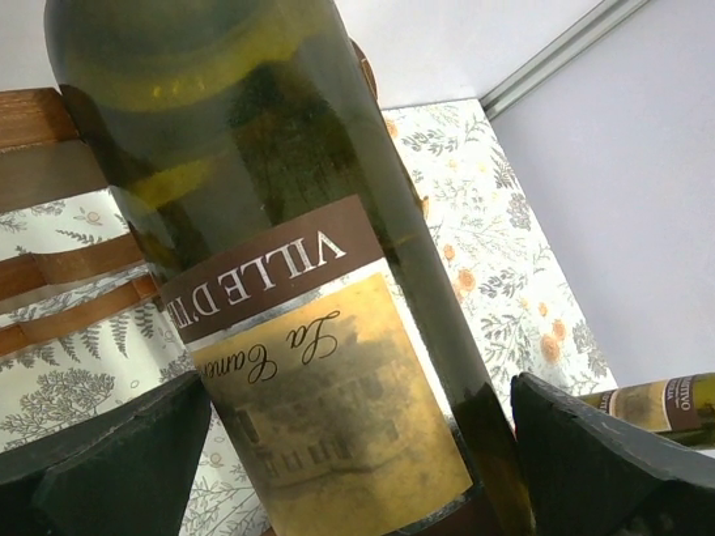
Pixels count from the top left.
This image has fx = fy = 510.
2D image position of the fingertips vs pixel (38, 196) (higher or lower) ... lower
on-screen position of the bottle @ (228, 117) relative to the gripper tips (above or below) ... above
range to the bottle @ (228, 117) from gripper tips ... 0.079 meters
